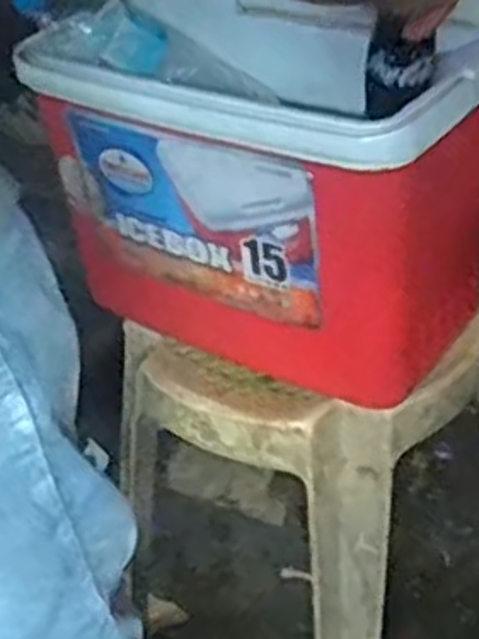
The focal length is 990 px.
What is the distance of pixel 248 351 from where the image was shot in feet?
3.006

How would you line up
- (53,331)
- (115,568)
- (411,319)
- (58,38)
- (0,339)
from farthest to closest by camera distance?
1. (58,38)
2. (411,319)
3. (115,568)
4. (53,331)
5. (0,339)

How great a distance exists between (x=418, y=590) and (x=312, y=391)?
1.328 feet

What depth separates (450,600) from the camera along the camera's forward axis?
1175 mm

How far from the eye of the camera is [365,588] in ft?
3.191

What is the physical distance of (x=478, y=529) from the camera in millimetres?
1251

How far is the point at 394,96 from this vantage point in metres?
0.780

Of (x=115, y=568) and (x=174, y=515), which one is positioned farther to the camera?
(x=174, y=515)

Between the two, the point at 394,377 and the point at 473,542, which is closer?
the point at 394,377

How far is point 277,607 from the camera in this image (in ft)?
4.034

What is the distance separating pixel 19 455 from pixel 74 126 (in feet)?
1.312

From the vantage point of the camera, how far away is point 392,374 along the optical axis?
2.705 ft

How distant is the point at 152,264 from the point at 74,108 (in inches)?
6.39

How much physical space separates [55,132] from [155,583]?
56.6cm

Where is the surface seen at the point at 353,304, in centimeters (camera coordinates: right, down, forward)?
(9.2, -1.2, 79.8)

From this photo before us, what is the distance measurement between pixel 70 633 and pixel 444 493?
0.733 metres

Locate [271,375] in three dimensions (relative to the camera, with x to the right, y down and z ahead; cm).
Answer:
(3.0, 5.2, 92.0)

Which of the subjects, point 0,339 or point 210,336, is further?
point 210,336

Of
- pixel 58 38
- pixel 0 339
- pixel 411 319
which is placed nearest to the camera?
pixel 0 339

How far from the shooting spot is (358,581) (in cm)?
96.9

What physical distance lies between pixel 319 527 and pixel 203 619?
0.315 m

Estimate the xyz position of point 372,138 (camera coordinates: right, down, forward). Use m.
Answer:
(0.095, -0.129, 0.705)

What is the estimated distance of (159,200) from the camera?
2.845ft
